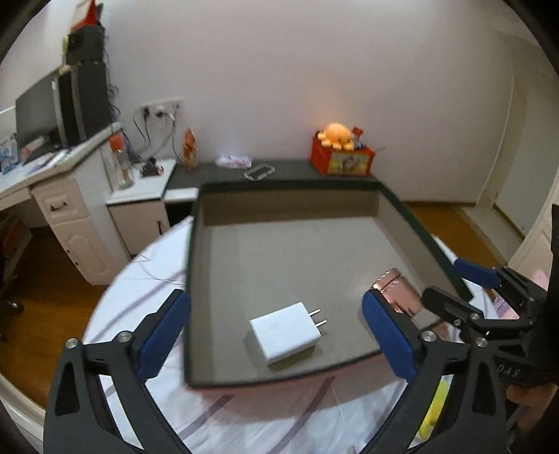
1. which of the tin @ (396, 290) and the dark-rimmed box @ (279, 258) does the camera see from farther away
the dark-rimmed box
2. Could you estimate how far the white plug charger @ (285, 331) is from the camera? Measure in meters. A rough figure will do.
about 0.16m
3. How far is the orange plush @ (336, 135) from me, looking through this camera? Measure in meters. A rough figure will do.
about 1.01m
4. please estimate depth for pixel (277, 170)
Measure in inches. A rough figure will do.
about 44in
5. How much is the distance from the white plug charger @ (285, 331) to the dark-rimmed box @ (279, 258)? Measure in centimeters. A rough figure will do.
about 10cm
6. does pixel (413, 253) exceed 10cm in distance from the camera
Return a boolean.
true
